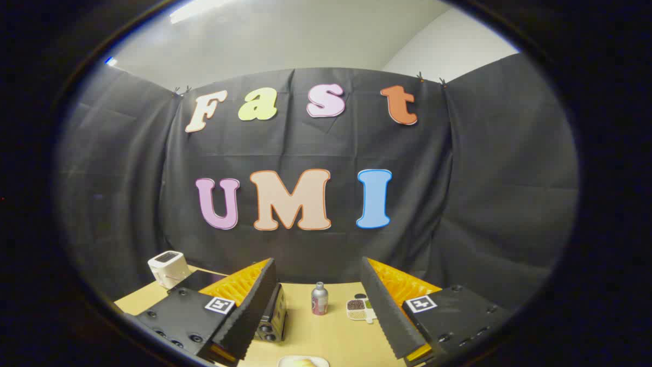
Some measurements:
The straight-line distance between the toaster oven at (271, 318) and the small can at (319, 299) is 23 cm.
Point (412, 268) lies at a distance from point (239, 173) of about 111 cm.
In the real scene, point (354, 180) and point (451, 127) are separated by 67 cm, point to point.
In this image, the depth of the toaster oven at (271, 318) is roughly 32 cm.
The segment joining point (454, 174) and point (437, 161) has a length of 13 cm.
